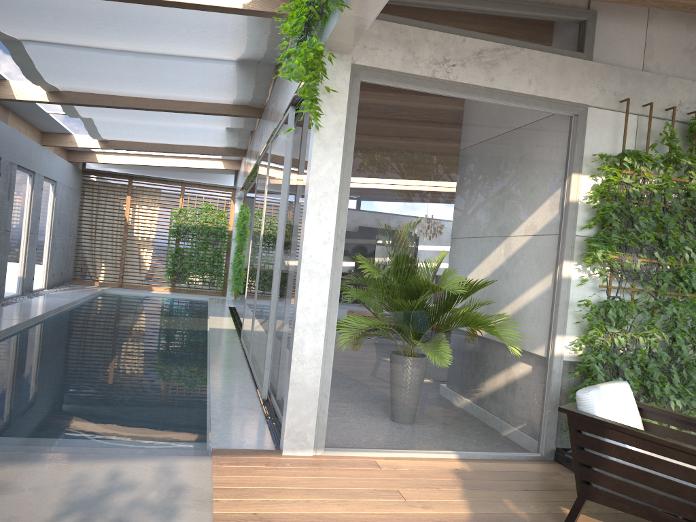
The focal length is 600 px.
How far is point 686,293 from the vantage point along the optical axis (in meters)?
4.45

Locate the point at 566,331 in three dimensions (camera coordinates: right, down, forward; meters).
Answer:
(1.63, 0.52, 4.50)

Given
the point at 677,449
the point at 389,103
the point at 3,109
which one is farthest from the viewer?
the point at 3,109

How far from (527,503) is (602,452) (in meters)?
0.67

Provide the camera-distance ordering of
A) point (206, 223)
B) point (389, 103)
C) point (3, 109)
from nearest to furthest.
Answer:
point (389, 103)
point (3, 109)
point (206, 223)

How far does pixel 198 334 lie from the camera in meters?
9.74

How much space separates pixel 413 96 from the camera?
421 cm

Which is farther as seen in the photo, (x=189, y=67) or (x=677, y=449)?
(x=189, y=67)

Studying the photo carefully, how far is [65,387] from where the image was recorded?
18.3 ft

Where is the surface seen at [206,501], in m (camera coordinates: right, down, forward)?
(-0.74, 1.27, 3.17)

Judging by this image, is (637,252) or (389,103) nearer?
(389,103)

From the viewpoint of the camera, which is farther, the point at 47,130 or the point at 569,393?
the point at 47,130

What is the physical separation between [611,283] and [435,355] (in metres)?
1.41

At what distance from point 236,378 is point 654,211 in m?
4.25

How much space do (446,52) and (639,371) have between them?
8.87ft

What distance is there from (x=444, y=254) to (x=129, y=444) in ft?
8.44

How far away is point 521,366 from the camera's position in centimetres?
445

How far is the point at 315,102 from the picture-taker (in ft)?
12.0

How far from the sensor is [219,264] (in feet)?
55.5

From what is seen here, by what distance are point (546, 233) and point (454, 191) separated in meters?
0.79

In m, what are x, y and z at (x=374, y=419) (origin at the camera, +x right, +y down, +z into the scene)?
(0.19, 1.11, 4.20)

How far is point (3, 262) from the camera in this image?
10651mm

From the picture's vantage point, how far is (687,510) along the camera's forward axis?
287 centimetres
